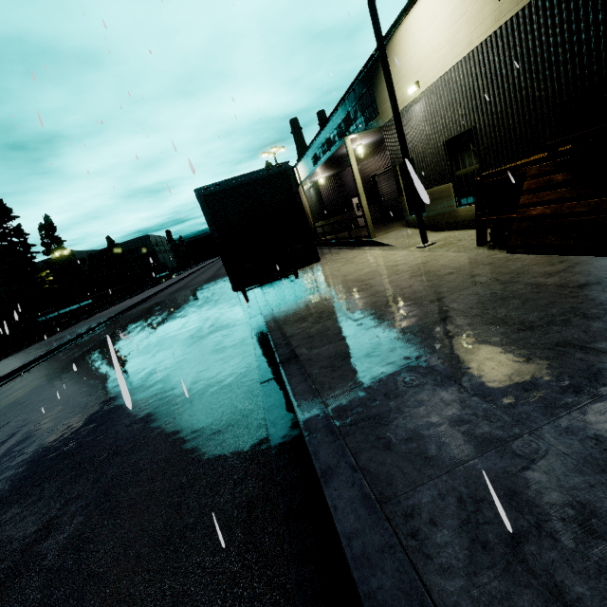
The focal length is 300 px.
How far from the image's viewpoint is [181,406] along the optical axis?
17.1 ft

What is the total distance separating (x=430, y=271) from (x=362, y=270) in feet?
9.21

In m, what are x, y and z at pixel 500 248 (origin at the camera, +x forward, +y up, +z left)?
(7.90, 1.42, -5.12)

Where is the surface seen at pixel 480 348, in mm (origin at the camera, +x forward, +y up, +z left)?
(3494, -519, -2036)

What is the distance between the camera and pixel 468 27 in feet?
29.2

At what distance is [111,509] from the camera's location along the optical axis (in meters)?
3.33

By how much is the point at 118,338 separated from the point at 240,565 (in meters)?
14.9

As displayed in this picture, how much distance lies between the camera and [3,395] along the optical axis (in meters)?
10.6

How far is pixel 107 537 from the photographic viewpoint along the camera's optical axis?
2.97 metres

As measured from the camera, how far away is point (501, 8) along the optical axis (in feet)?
25.8

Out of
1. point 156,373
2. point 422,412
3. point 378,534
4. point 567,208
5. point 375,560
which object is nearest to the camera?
point 375,560

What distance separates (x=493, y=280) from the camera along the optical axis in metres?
5.34

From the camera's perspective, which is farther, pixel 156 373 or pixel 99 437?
pixel 156 373

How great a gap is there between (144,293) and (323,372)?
4615cm

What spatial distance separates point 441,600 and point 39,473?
5.72 meters

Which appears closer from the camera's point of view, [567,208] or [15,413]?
[567,208]

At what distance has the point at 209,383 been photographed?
577 cm

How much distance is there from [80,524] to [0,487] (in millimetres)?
2543

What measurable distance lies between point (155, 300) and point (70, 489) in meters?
28.1

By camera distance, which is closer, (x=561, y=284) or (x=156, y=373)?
(x=561, y=284)

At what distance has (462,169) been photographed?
1116 centimetres

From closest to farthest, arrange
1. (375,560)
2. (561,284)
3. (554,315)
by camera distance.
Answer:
(375,560), (554,315), (561,284)

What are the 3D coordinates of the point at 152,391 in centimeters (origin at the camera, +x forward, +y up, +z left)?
(636, -184, 317)
